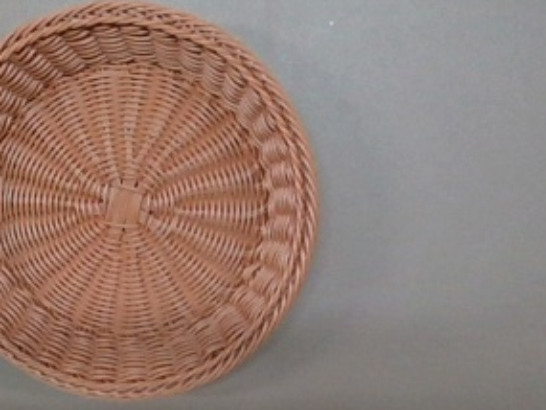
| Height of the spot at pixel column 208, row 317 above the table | 2.0 cm |
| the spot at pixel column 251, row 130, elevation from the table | 2.1 cm |
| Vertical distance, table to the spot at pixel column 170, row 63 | 1.9 cm |
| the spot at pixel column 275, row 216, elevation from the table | 2.8 cm |
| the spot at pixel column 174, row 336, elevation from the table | 2.1 cm |
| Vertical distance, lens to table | 60.3 cm |
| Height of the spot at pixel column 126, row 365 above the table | 3.6 cm |
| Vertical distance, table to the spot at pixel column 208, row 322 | 2.2 cm |
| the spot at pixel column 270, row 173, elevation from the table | 2.4 cm |
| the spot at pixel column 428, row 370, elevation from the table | 0.0 cm |
